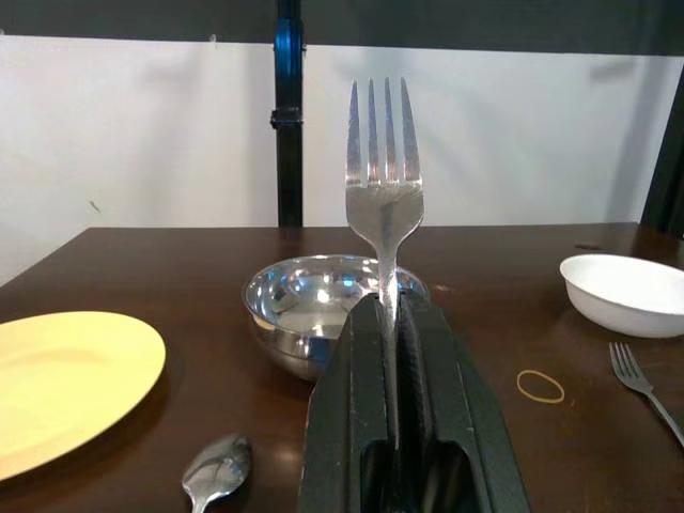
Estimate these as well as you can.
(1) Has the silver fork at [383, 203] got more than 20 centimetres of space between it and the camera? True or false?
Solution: false
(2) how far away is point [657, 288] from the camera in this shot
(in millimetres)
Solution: 479 millimetres
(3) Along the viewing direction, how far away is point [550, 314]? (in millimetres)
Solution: 475 millimetres
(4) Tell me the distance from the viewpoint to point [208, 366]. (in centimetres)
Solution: 38.2 centimetres
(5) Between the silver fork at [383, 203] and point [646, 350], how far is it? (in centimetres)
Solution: 41.9 centimetres
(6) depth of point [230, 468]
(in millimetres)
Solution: 274 millimetres
